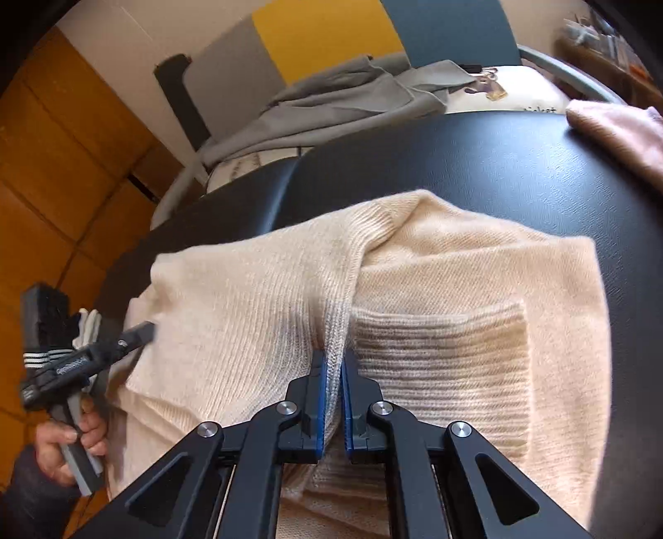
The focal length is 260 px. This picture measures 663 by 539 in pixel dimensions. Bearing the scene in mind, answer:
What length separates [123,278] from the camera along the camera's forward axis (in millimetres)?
466

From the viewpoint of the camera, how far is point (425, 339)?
0.342 feet

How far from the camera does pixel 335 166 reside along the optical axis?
0.256m

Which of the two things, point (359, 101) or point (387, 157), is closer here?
point (387, 157)

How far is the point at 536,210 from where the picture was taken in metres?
0.132

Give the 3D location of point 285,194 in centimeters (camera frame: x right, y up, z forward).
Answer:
(-5.2, 11.0, 27.3)

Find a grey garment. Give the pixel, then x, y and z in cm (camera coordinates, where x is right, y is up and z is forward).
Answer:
[344, 95], at (3.5, 49.7, 51.3)

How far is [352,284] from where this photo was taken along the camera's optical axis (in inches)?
5.11

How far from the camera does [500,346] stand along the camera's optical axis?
0.289 feet

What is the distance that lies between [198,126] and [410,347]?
3.815ft

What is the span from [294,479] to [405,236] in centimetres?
14.6

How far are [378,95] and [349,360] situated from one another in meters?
0.623

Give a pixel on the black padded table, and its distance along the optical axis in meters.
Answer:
(497,166), 0.163 meters

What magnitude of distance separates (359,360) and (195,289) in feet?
0.487

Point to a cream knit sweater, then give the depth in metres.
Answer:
[456, 270], 0.115 metres

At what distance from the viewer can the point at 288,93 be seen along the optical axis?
0.578 meters

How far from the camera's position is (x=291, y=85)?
1.869ft

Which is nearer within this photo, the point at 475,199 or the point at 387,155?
the point at 475,199

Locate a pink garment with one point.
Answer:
(613, 129)

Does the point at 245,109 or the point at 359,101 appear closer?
the point at 359,101

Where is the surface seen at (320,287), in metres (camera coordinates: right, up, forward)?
(-0.005, 0.001, 0.134)
